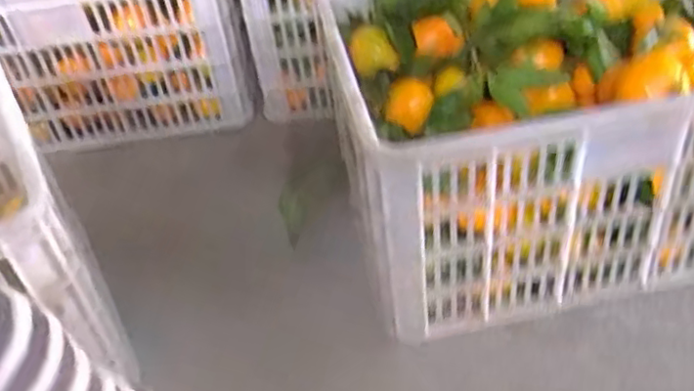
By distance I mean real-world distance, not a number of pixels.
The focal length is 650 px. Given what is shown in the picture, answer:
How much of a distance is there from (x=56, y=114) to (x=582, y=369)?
81.2cm

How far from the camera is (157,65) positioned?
94.2cm

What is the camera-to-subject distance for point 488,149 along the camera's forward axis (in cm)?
54.4

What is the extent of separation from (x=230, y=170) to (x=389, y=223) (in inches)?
18.14

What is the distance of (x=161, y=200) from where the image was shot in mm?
1018

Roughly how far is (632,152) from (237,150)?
61.5 centimetres

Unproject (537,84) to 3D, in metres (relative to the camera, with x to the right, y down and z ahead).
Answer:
(0.192, -0.112, 0.641)

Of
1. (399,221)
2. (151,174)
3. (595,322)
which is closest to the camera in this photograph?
(399,221)

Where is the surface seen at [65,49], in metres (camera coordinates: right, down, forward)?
(-0.396, -0.206, 0.914)

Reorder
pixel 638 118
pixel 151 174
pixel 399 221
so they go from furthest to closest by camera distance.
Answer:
1. pixel 151 174
2. pixel 399 221
3. pixel 638 118

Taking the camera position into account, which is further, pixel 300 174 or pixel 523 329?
pixel 300 174

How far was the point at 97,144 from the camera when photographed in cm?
103.2

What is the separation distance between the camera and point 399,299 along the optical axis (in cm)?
66.8

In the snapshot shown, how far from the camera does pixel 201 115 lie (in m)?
1.00

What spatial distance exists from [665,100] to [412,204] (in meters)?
0.23

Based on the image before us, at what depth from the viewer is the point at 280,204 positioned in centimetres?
93.3

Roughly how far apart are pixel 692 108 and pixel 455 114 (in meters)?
0.22

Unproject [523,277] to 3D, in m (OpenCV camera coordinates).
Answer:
(0.188, 0.086, 0.686)

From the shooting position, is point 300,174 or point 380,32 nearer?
point 380,32

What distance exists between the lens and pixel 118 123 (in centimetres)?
100.5

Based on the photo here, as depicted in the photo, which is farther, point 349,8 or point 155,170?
point 155,170

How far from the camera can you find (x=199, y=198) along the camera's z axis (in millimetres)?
1003

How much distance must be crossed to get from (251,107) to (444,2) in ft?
1.25
